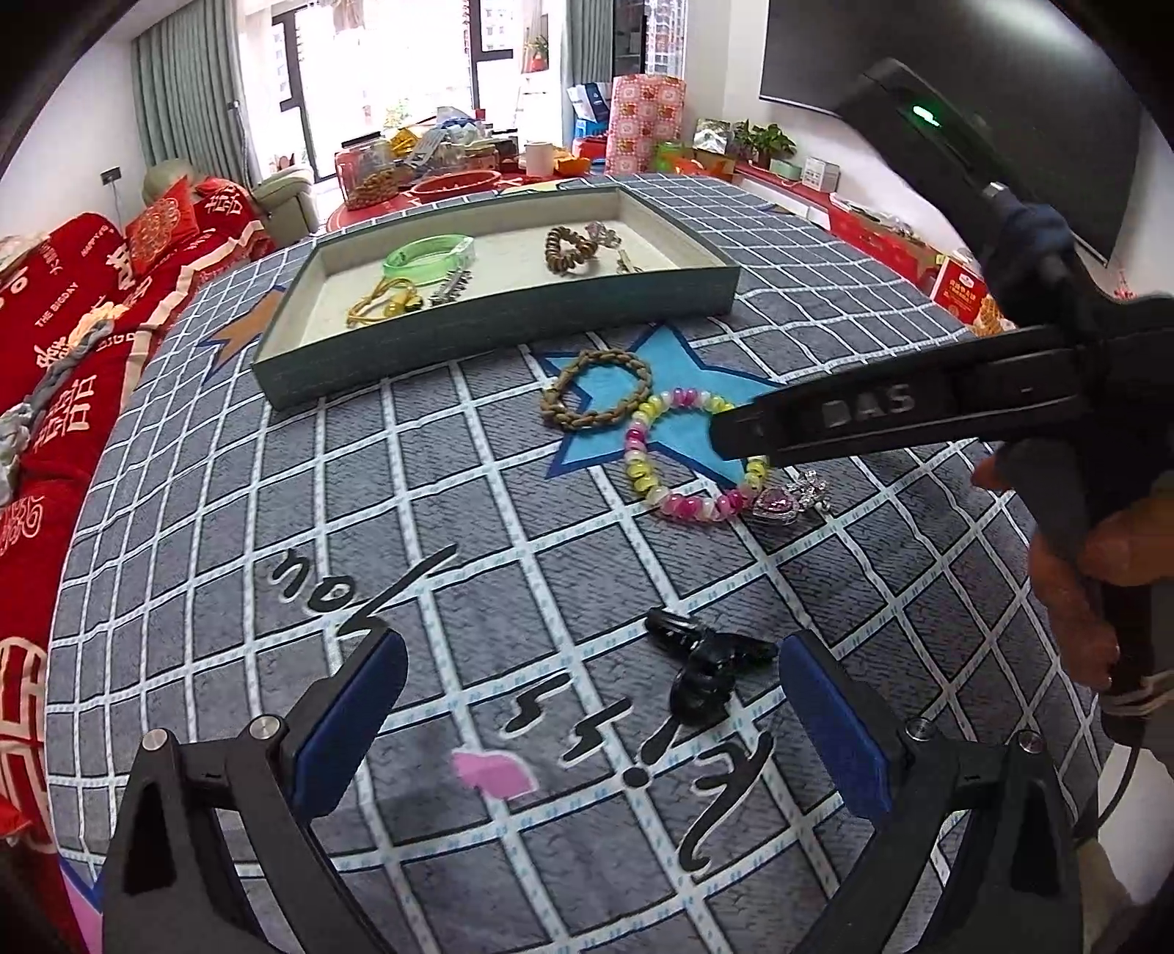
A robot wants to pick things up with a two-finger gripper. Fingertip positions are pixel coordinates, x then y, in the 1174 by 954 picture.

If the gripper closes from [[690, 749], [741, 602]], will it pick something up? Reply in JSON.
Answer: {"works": true}

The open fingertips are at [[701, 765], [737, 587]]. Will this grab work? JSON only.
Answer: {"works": true}

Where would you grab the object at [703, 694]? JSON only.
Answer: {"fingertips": [[668, 773], [735, 578]]}

